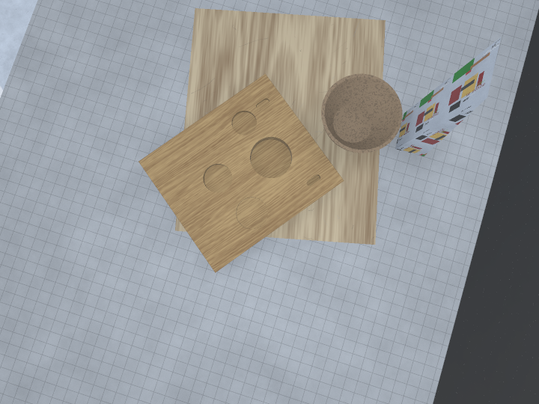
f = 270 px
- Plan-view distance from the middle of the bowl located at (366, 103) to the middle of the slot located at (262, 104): 5 in
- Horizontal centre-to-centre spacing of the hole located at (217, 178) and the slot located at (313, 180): 5 in
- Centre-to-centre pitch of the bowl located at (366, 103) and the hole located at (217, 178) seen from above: 8 in
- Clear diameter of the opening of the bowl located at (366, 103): 3 in
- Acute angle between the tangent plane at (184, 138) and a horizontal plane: 0°
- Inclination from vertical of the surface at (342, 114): 90°
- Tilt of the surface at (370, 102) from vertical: 33°
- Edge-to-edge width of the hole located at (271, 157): 2 in
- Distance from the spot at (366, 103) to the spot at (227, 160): 8 in
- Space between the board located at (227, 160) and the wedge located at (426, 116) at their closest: 3 in
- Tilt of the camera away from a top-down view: 3°
